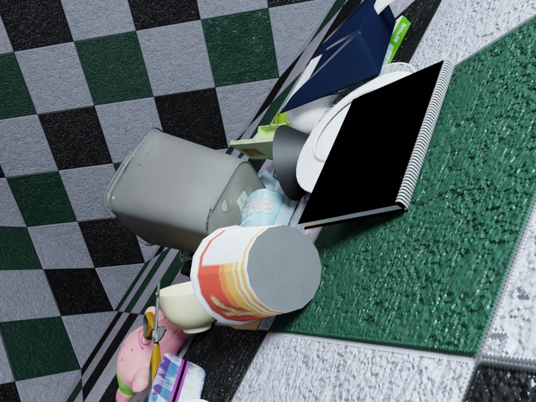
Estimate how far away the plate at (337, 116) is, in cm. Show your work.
Opposite edges: (398, 71), (300, 187)
Physical span: about 20.3 cm
Apparent span = sqrt((398 - 300)^2 + (187 - 71)^2) = 152 px
Focal length: about 510 px
Distance = focal length * physical span / apparent span = 510 * 20.3 / 152 = 68.1 cm
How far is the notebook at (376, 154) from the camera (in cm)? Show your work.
Opposite edges: (449, 61), (299, 223)
Physical span: about 25.2 cm
Apparent span = sqrt((449 - 299)^2 + (223 - 61)^2) = 221 px
Distance = focal length * physical span / apparent span = 510 * 25.2 / 221 = 58.2 cm
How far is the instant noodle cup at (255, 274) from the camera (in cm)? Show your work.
Opposite edges: (190, 273), (321, 273)
Physical span: about 15.4 cm
Apparent span = 321 - 190 = 131 px
Distance = focal length * physical span / apparent span = 510 * 15.4 / 131 = 60.0 cm
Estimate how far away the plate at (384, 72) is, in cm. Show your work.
Opposite edges: (313, 127), (415, 67)
Physical span: about 16.7 cm
Apparent span = sqrt((415 - 313)^2 + (127 - 67)^2) = 118 px
Distance = focal length * physical span / apparent span = 510 * 16.7 / 118 = 72.2 cm
